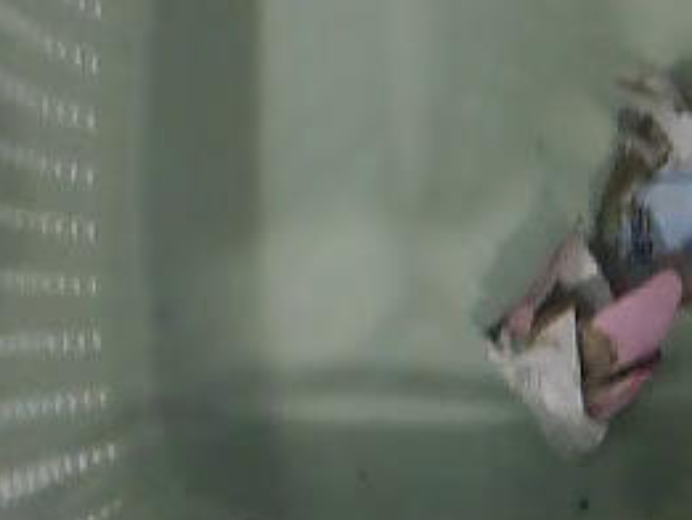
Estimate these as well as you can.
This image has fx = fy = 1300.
Is it the case that the spot at <494, 43> lies farther from the camera than the spot at <30, 364>?
[A] Yes
[B] No
-> [A] Yes
I want to know how far the spot at <489, 248> is from the spot at <494, 43>.
[A] 4.1cm
[B] 2.5cm
[C] 11.6cm
[D] 6.9cm
-> [A] 4.1cm
distance from the spot at <51, 325> to the spot at <117, 356>?
[A] 2.5cm
[B] 4.3cm
-> [A] 2.5cm
What distance is the spot at <489, 248> from the camera at?
[A] 45.0cm
[B] 78.4cm
[C] 14.8cm
[D] 25.8cm
-> [D] 25.8cm
